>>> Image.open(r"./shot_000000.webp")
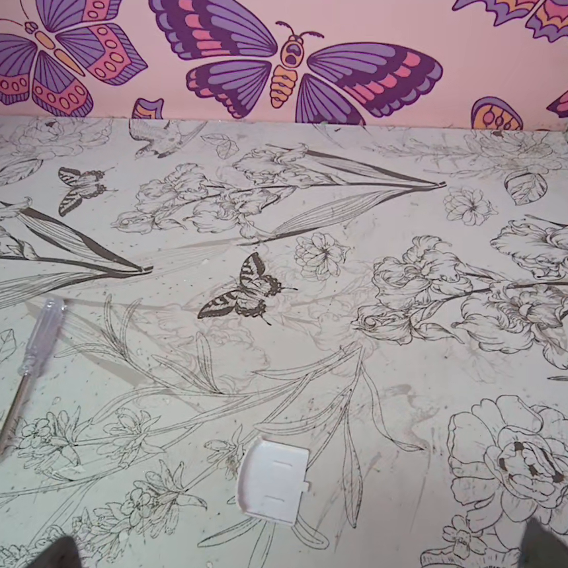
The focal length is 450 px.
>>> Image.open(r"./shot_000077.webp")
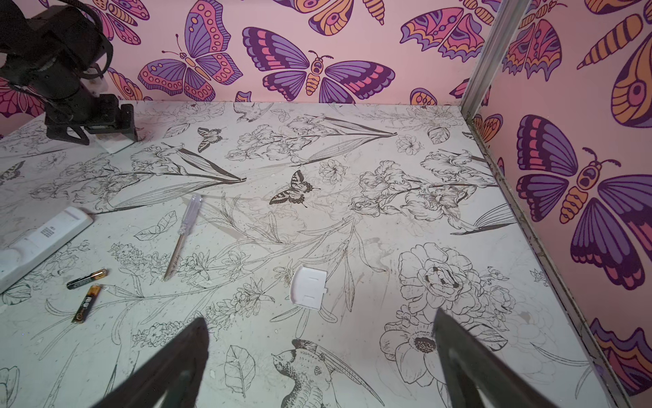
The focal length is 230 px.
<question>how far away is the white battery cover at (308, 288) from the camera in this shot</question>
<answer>~30.4 centimetres</answer>
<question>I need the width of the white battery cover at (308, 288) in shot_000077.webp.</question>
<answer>~4.8 centimetres</answer>
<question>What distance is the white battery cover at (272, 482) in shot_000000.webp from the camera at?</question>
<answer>~30.4 centimetres</answer>
